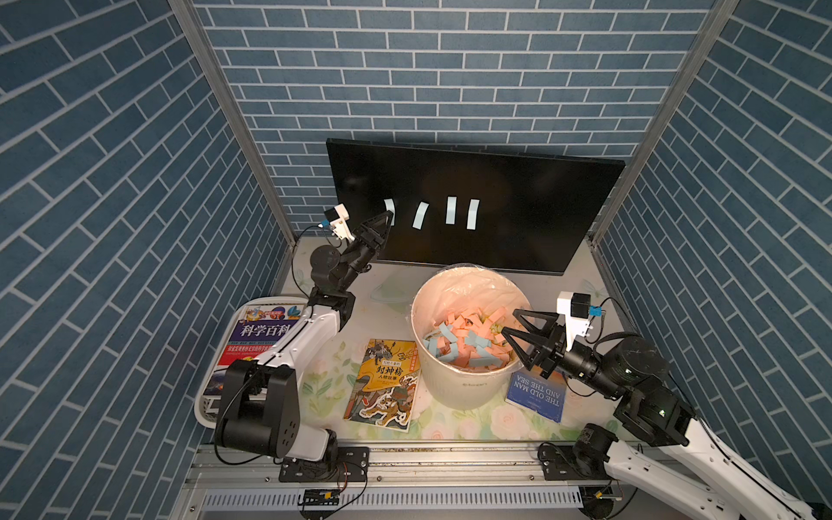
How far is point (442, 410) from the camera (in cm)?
83.4
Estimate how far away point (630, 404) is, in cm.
48.2
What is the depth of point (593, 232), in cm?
125.3
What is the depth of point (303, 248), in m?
1.215
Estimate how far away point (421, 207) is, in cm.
75.1
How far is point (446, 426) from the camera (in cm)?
80.9
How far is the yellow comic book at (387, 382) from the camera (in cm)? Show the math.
Real size ≈ 16.9 cm
Edges: (358, 376), (416, 388)
Size in pixels = sqrt((416 - 358)^2 + (388 - 376)^2) = 59 px
Focal length ≈ 320 px
Depth = focal length * real size / size in pixels = 320 * 16.9 / 59 = 91.7 cm
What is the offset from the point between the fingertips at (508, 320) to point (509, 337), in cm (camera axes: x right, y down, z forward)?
-0.6, 2.5, -3.1
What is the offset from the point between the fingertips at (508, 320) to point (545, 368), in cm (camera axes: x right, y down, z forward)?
4.6, 6.9, -5.8
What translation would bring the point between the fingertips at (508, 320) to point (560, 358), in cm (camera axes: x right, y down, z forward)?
6.1, 4.5, -8.0
